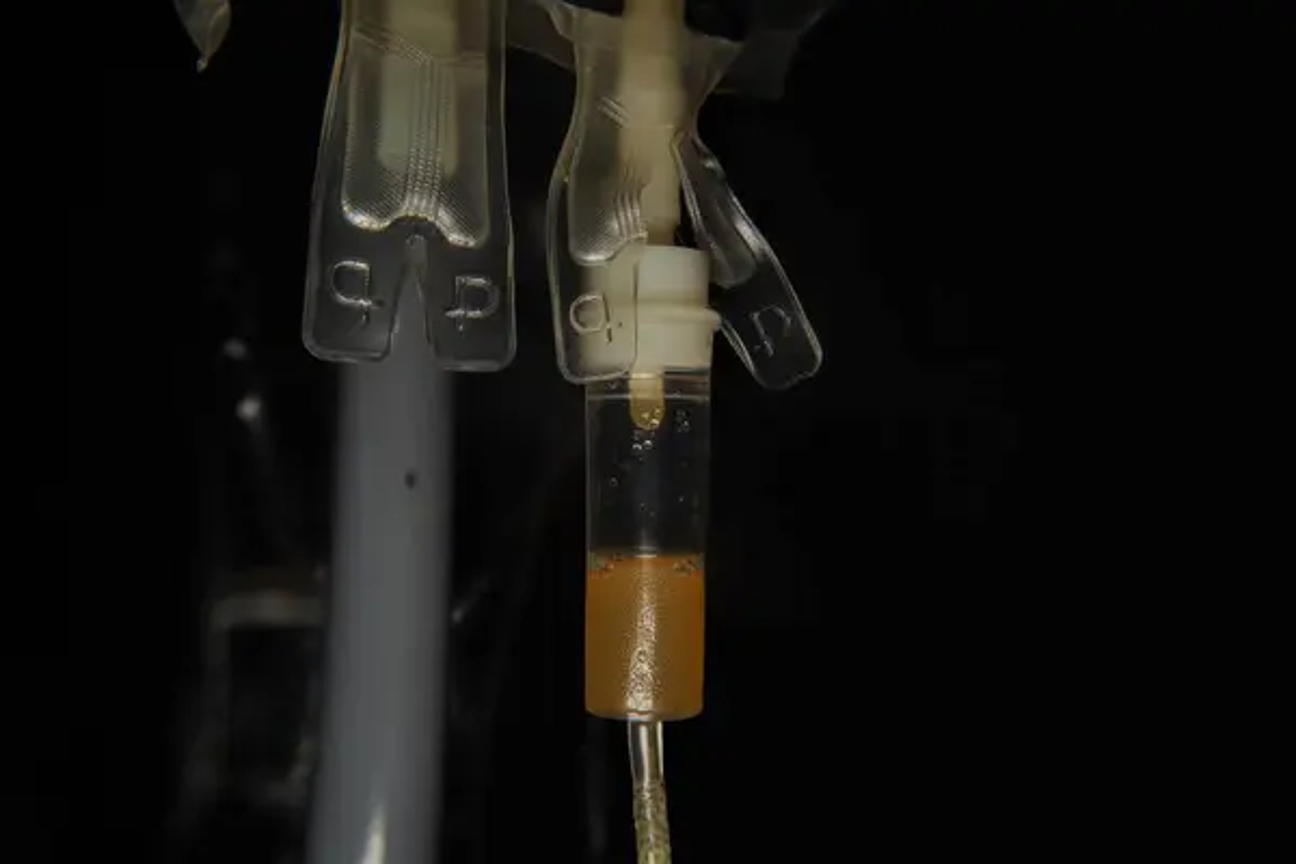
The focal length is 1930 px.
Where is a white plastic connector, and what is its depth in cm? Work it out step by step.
Position in the image: (670, 309)
Endpoints: (659, 374), (672, 247)
Apparent size = sqrt((672 - 659)**2 + (374 - 247)**2) = 128 px
Actual size ~ 2.1 cm
Depth = focal length * actual size / apparent size = 1930 * 2.1 / 128 = 31.7 cm
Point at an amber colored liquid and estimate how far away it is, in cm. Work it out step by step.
Position in the image: (644, 636)
Endpoints: (642, 716), (644, 556)
Apparent size = sqrt((644 - 642)**2 + (716 - 556)**2) = 160 px
Actual size ~ 2.6 cm
Depth = focal length * actual size / apparent size = 1930 * 2.6 / 160 = 31.4 cm
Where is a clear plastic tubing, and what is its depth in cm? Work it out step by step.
Position in the image: (646, 543)
Endpoints: (642, 720), (651, 374)
Apparent size = sqrt((651 - 642)**2 + (720 - 374)**2) = 346 px
Actual size ~ 5.7 cm
Depth = focal length * actual size / apparent size = 1930 * 5.7 / 346 = 31.8 cm
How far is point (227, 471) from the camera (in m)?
0.32
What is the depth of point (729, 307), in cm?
32.3
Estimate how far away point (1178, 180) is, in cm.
35.1
